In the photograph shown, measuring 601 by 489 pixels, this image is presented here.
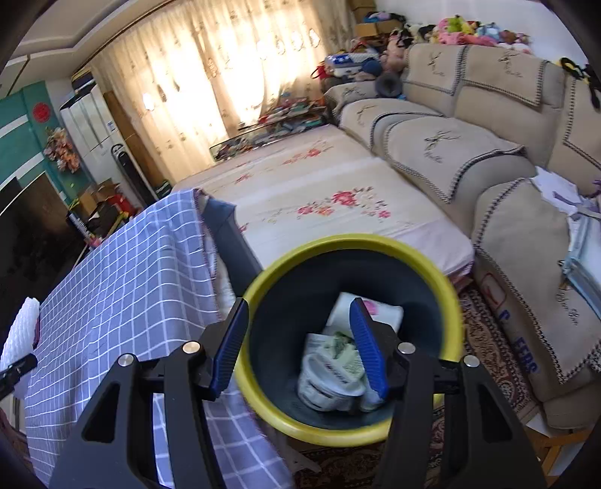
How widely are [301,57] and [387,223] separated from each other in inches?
88.63

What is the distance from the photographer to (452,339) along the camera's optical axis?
0.161 metres

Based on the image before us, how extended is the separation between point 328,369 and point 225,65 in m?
2.785

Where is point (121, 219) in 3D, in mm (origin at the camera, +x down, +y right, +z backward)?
(-263, -1703, -1743)

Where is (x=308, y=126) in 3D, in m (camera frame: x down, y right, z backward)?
(-1.207, 0.099, -2.120)

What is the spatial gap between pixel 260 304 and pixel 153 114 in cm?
286.4

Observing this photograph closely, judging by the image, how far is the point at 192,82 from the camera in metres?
1.881

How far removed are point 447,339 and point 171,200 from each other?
0.456 meters

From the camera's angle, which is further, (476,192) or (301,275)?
(476,192)

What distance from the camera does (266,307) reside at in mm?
273

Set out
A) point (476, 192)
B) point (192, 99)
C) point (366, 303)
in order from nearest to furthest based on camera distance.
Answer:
1. point (366, 303)
2. point (476, 192)
3. point (192, 99)

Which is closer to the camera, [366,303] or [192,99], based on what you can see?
[366,303]

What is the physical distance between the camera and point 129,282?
0.271 meters

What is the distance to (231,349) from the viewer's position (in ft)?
0.280

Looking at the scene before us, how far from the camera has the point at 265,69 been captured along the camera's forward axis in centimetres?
197.4

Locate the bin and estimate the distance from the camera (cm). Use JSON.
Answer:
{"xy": [376, 245], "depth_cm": 26.4}

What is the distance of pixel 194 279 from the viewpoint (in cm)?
29.7

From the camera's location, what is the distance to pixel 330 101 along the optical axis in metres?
1.848
